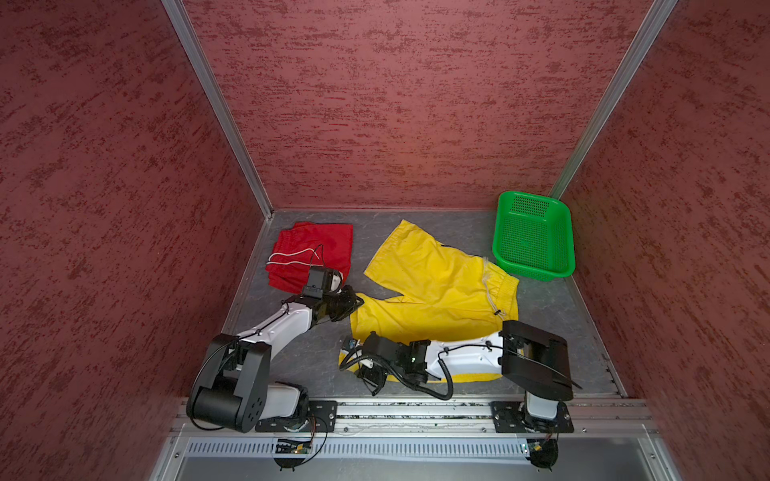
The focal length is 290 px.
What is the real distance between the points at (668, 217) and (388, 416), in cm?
86.9
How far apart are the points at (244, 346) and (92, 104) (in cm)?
53.6
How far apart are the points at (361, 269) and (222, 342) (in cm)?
60.0
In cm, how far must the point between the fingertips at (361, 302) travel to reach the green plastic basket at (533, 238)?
71.6
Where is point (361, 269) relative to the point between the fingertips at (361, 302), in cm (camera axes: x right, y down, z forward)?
-1.6, -8.8, 12.8
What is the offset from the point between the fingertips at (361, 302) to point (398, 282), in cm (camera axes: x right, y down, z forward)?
11.5, -4.6, 11.0
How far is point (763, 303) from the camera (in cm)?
53.2
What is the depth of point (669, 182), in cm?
71.8
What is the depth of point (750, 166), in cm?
55.3
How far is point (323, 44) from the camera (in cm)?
78.5
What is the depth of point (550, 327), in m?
0.925
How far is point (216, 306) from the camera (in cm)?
92.9
